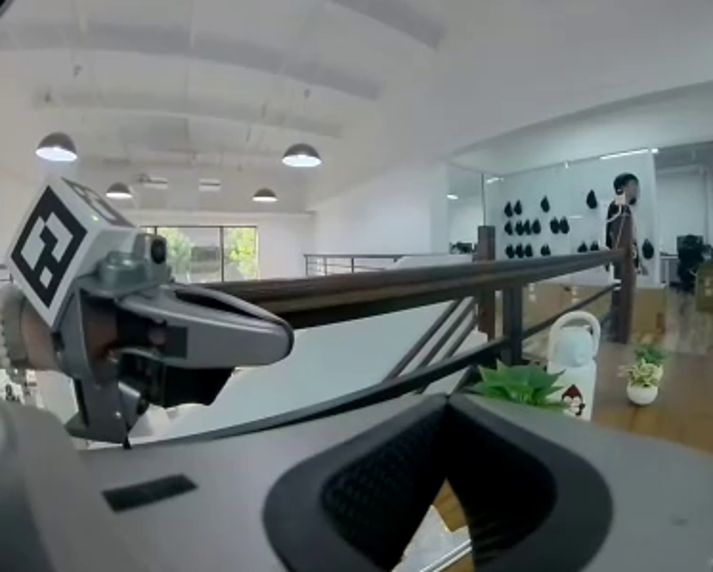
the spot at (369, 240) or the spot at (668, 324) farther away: The spot at (369, 240).
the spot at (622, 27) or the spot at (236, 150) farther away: The spot at (236, 150).
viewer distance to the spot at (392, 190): 13 feet.
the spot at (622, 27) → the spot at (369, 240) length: 14 feet.
